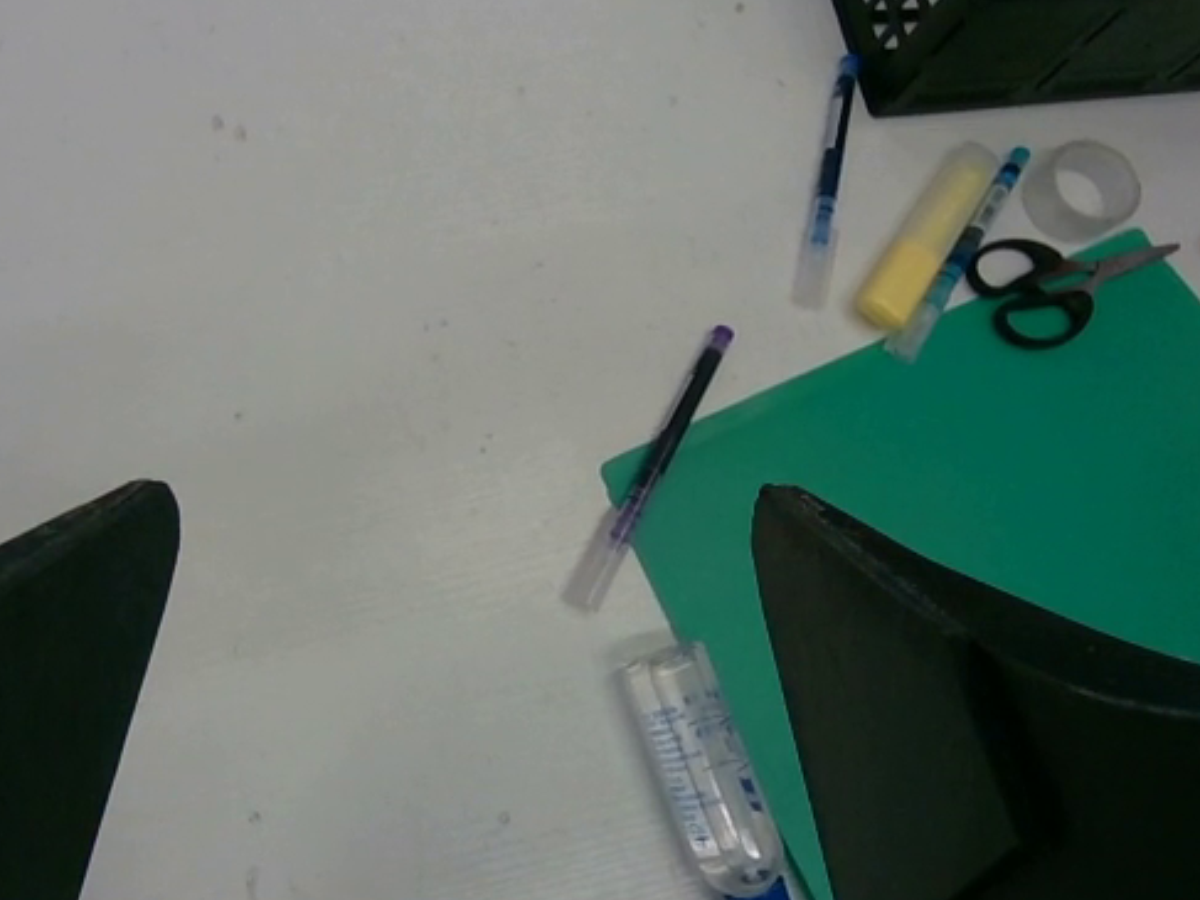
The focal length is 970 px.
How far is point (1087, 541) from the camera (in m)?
0.422
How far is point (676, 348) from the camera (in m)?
0.428
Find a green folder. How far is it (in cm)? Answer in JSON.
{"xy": [1097, 477], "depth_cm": 43.3}
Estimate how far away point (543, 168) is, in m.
0.446
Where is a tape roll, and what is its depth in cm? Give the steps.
Location: (1092, 161)
Endpoints: (1031, 216), (1133, 165)
Apparent size = sqrt((1133 - 1031)**2 + (216 - 165)**2) = 114 px
True size ~ 5.8 cm
Distance = focal length * true size / apparent size = 970 * 5.8 / 114 = 49.4 cm
